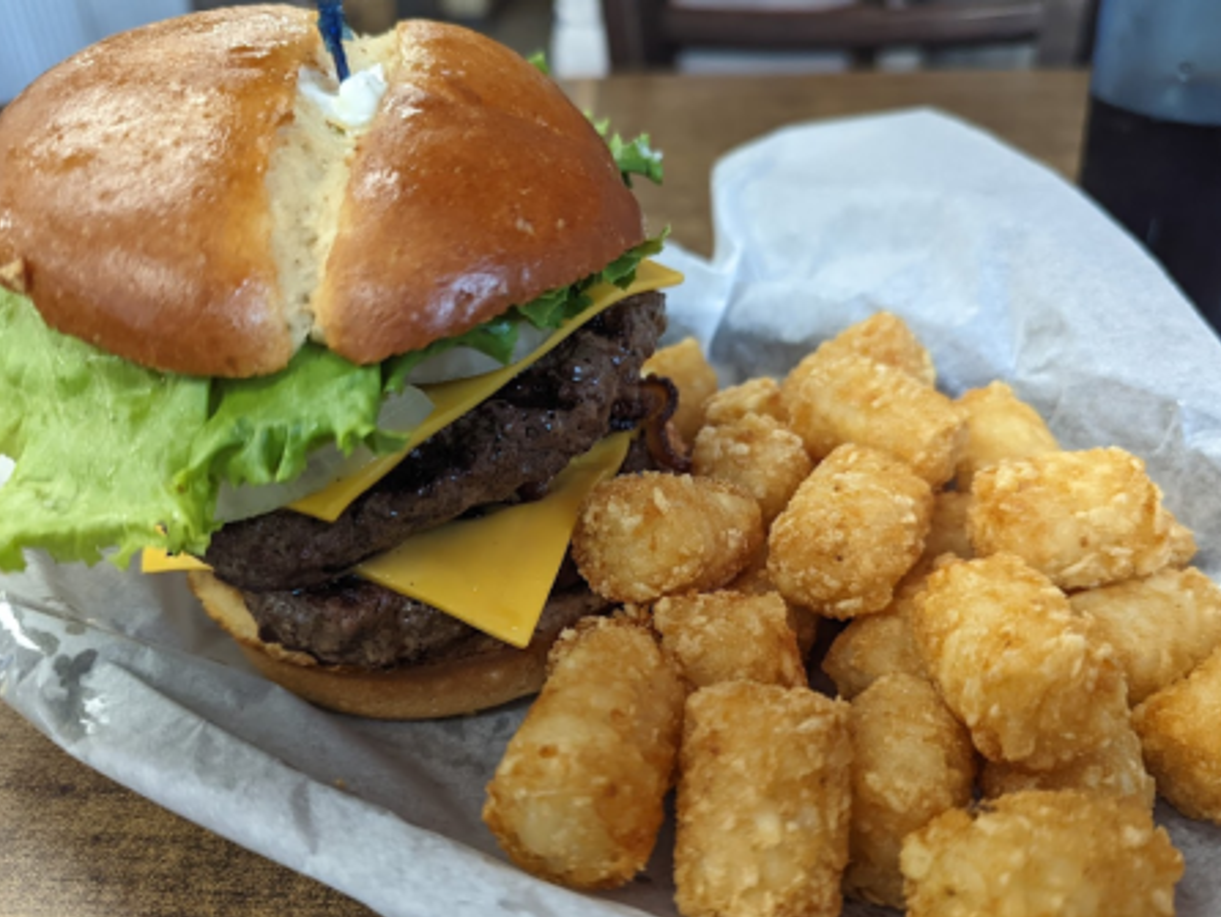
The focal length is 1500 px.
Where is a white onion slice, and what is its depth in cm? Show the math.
Pixel: (321, 463)
Opposite edges: (217, 518), (431, 403)
Span in pixels = √((431 - 217)² + (518 - 403)²) = 243 px
Physical span ≈ 3.8 cm
Depth = focal length · physical span / span in pixels = 1500 · 3.8 / 243 = 23.5 cm
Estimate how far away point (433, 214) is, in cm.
23.4
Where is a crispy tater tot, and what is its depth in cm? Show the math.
Pixel: (1041, 890)
Opposite edges: (907, 901), (1181, 877)
Span in pixels = √((1181 - 907)² + (901 - 877)²) = 275 px
Physical span ≈ 3.8 cm
Depth = focal length · physical span / span in pixels = 1500 · 3.8 / 275 = 20.7 cm
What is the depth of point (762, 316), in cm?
37.0
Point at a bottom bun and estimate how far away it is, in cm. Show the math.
Pixel: (379, 685)
Opposite edges: (203, 609), (537, 691)
Span in pixels = √((537 - 203)² + (691 - 609)²) = 344 px
Physical span ≈ 6.2 cm
Depth = focal length · physical span / span in pixels = 1500 · 6.2 / 344 = 27.0 cm
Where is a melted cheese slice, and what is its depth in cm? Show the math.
Pixel: (474, 395)
Opposite edges: (302, 513), (661, 264)
Span in pixels = √((661 - 302)² + (513 - 264)²) = 437 px
Physical span ≈ 7.2 cm
Depth = focal length · physical span / span in pixels = 1500 · 7.2 / 437 = 24.7 cm
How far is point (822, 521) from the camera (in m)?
0.264
